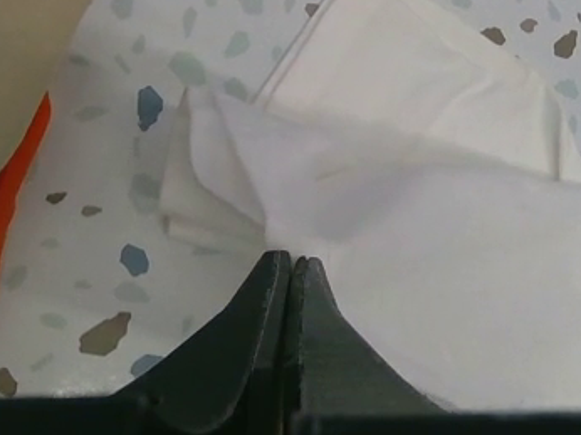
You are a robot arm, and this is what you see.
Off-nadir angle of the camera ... 20°
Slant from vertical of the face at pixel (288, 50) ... 90°
